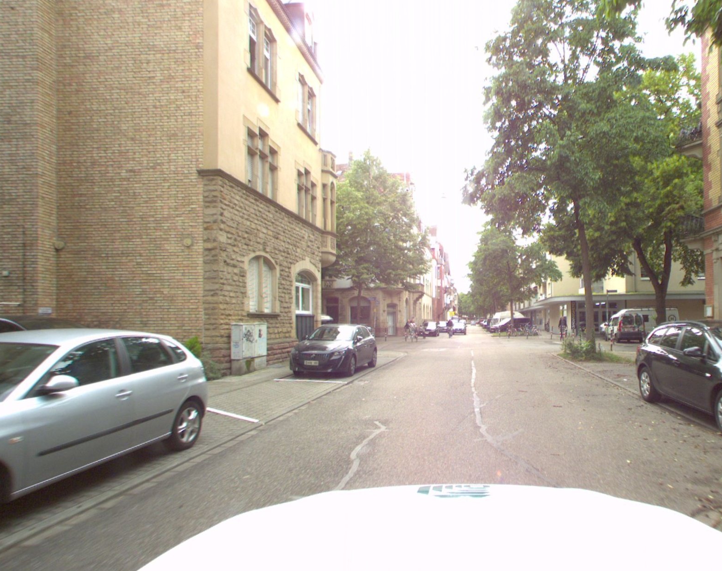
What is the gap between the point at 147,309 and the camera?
13.3 m

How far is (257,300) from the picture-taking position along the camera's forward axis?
596 inches

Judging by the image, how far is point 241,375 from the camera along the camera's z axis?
1277 cm

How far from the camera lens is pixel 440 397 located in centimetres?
854

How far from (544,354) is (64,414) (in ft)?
54.9

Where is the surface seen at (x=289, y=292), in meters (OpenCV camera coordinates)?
(-2.42, 0.29, 17.09)

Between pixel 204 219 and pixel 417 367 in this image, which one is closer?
pixel 204 219

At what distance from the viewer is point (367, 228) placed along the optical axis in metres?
32.2

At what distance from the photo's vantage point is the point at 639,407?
6.63 m

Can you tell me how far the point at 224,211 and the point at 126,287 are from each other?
3270 millimetres

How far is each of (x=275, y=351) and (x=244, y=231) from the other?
13.2 ft

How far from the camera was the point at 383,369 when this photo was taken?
14.3 m

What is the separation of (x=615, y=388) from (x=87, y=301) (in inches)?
537

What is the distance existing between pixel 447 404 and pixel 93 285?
34.9 feet

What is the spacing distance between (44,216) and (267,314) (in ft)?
19.9

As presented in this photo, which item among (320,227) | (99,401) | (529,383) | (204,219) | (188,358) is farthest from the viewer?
(320,227)

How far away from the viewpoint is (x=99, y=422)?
4524 mm

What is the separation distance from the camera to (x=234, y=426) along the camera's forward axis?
7001mm

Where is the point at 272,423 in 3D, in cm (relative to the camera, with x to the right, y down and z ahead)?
(-130, 212, 722)

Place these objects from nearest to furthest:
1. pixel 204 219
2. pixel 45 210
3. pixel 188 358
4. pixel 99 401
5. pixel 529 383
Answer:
pixel 99 401 → pixel 188 358 → pixel 529 383 → pixel 204 219 → pixel 45 210

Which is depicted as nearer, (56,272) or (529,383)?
(529,383)

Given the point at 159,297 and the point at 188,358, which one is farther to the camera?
the point at 159,297

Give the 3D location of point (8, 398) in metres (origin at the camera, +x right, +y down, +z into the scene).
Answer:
(-2.58, 0.86, 3.91)
